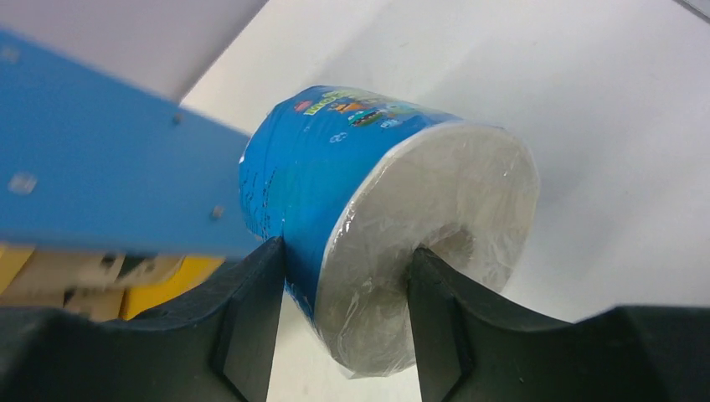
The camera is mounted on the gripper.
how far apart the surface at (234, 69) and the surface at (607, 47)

Just about 477 mm.

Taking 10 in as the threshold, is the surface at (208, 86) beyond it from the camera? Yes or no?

Yes

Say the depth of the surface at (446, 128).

Its depth is about 125 mm.

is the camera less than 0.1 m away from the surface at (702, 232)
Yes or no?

No

